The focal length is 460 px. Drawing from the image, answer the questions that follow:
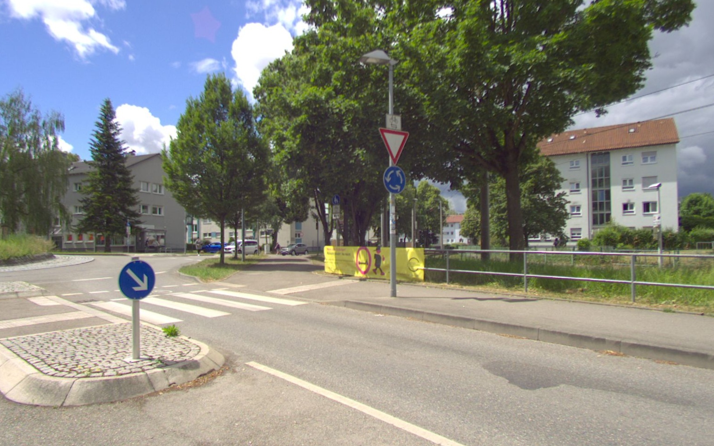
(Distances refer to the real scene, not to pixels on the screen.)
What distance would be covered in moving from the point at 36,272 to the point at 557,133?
71.3 ft

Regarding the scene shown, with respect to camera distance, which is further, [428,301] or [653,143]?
[653,143]

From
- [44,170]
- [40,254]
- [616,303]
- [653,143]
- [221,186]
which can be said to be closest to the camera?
[616,303]

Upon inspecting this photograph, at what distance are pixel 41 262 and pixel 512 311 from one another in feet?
78.5

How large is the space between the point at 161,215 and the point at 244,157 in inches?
1645

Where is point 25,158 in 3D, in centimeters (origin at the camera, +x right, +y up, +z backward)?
(-3395, 640, -4490)

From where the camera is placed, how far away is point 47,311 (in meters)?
8.68

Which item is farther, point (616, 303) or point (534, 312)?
point (616, 303)

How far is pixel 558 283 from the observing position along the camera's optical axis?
1050 cm

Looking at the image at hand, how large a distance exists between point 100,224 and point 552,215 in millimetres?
43108

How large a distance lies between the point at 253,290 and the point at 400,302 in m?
5.09

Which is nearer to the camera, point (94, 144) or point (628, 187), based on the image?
point (94, 144)

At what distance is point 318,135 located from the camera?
13.8 meters

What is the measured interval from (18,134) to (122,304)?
4737 centimetres

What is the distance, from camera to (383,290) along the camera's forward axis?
11.1 m

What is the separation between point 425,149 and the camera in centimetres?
1434

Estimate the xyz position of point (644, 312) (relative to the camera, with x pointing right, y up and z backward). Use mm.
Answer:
(4575, -1402, -7853)

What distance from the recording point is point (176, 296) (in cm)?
1144

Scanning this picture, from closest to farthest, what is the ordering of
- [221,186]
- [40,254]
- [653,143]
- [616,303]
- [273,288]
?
[616,303]
[273,288]
[221,186]
[40,254]
[653,143]

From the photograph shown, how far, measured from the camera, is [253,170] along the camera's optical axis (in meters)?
20.9

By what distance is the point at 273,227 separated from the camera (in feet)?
208

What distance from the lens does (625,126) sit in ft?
199

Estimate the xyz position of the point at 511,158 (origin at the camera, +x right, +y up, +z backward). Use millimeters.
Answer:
(5272, 2143, -16529)
